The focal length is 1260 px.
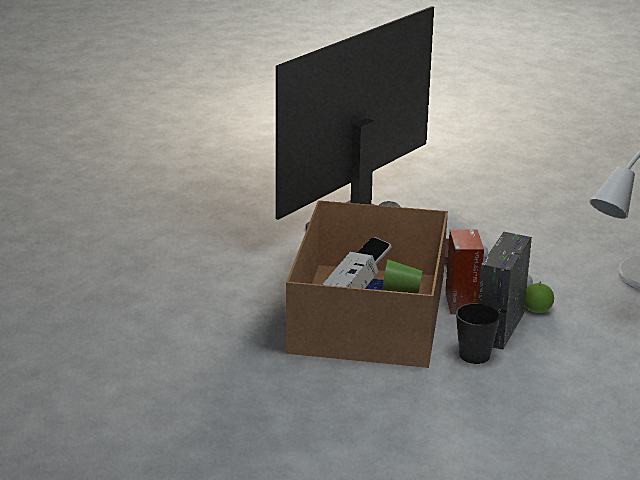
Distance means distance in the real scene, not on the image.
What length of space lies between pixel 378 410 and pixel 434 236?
57.9cm

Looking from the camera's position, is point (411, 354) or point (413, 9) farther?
point (413, 9)

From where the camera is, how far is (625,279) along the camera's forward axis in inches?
115.15

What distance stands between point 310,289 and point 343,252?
16.24 inches

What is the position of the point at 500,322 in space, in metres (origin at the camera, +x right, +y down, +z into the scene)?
(0.378, 0.173, 2.639)

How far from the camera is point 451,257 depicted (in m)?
2.776

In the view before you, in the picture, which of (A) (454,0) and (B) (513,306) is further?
(A) (454,0)

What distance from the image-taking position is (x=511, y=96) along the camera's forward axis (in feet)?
13.219

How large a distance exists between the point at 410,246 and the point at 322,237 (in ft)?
0.679

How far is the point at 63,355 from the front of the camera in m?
2.621

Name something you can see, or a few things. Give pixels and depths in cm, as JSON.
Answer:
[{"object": "cup", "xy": [401, 278], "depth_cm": 268.2}]

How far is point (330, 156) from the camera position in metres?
3.012

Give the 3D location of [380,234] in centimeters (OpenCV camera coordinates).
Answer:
(14.0, -1.3, 292.3)

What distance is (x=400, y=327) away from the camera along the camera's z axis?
2566 millimetres

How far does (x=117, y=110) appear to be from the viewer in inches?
152.37

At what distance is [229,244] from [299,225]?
20.2cm

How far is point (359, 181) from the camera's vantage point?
3095 millimetres

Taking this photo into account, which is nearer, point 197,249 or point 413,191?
point 197,249
